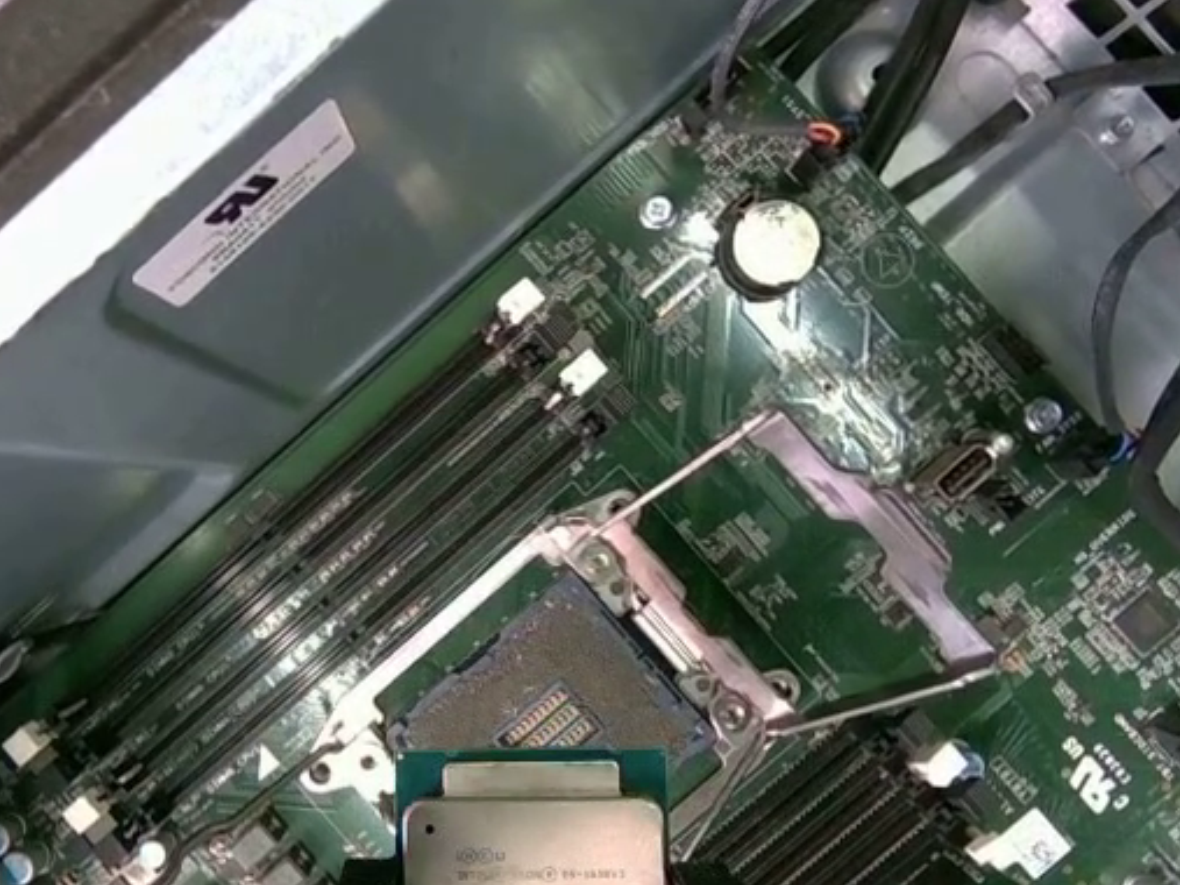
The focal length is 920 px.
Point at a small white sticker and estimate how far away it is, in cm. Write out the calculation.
Position in the image: (289, 173)
Edges: (154, 293), (343, 123)
Size in pixels = √((343 − 154)² + (293 − 123)²) = 254 px
Actual size ≈ 3.0 cm
Depth = focal length × actual size / size in pixels = 920 × 3.0 / 254 = 10.9 cm
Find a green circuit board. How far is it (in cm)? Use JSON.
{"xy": [883, 355], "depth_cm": 21.3}
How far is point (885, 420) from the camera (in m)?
0.213
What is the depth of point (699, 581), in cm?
21.5
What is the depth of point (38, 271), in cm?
6.9
